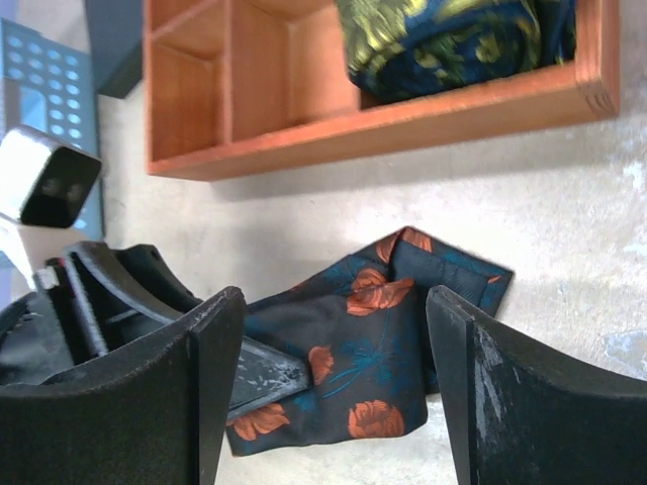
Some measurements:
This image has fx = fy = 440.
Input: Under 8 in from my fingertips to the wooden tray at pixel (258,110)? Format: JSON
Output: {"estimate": true}
